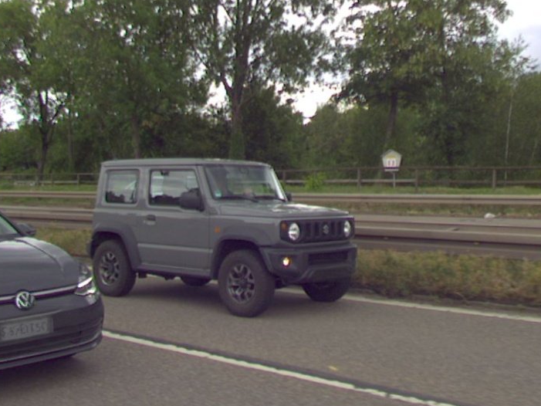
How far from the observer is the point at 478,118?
33.1 metres

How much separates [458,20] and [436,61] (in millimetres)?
2535

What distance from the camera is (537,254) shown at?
29.3ft

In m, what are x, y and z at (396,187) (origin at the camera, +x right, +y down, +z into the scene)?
(5.59, -0.65, 34.12)

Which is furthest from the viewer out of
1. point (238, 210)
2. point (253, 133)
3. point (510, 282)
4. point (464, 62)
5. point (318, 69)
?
point (253, 133)

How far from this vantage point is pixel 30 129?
55.6 meters

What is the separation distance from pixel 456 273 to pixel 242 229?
2.63m

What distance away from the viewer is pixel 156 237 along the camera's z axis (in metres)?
9.50

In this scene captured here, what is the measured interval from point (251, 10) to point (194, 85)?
5.62 metres

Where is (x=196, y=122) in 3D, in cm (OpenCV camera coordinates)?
(-455, -484, 4730)

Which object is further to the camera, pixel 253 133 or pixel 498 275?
pixel 253 133

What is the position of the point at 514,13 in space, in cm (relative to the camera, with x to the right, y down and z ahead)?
(1059, -798, 3296)

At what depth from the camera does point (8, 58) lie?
51.8 metres

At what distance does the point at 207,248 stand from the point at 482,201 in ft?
59.4

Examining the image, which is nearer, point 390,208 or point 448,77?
point 390,208

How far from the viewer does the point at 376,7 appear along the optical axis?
123ft

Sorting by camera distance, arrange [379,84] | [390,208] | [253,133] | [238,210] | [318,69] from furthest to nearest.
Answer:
[253,133] → [318,69] → [379,84] → [390,208] → [238,210]

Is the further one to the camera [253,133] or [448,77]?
[253,133]

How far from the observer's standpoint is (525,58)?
122 ft

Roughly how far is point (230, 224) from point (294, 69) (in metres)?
29.9

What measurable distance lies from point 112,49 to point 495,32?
17.6 m

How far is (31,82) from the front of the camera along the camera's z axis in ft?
161

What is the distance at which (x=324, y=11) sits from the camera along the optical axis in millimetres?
46002
